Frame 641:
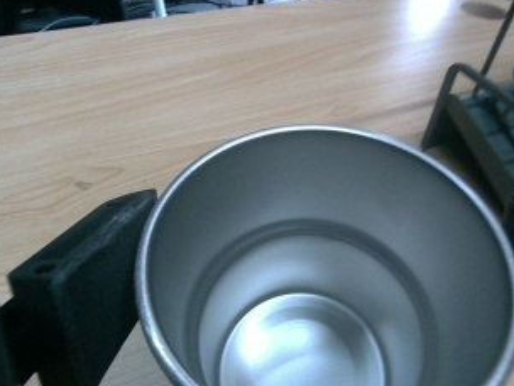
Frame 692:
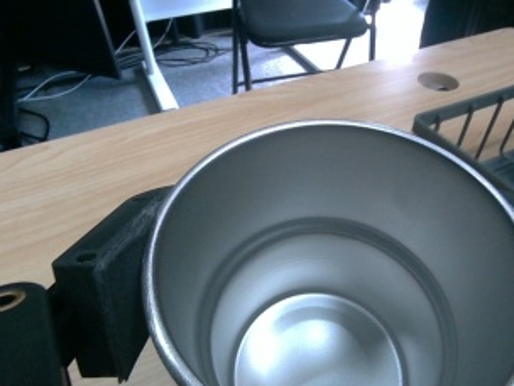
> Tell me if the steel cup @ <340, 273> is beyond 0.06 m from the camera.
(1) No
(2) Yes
2
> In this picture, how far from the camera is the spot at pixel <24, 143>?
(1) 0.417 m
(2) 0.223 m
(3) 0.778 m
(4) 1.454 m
4
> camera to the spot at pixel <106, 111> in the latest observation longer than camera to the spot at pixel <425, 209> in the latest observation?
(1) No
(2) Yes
2
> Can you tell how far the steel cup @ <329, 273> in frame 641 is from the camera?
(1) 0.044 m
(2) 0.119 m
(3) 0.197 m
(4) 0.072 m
2
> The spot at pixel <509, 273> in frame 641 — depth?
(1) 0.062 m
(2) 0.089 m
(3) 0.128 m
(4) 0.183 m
1
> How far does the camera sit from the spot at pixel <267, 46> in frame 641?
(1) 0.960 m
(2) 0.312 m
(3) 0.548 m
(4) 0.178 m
2
